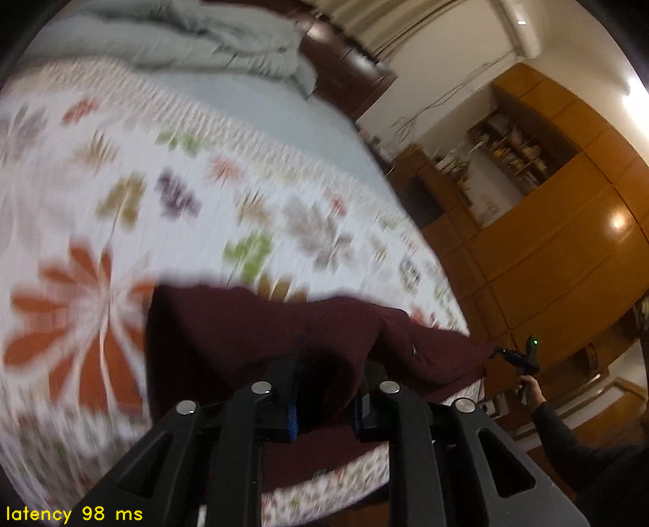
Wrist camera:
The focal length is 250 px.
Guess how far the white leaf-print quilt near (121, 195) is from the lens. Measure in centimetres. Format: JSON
{"result_cm": 20.2}

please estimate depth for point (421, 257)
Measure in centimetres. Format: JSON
{"result_cm": 81.8}

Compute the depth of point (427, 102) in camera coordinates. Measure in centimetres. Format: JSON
{"result_cm": 184.8}

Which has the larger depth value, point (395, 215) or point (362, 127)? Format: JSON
{"result": "point (362, 127)"}

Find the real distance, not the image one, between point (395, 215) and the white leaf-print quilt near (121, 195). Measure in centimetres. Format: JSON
{"result_cm": 85.6}

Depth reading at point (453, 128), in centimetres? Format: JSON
{"result_cm": 212.7}

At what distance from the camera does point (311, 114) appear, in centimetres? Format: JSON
{"result_cm": 103.1}

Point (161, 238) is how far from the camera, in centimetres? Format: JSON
{"result_cm": 22.3}

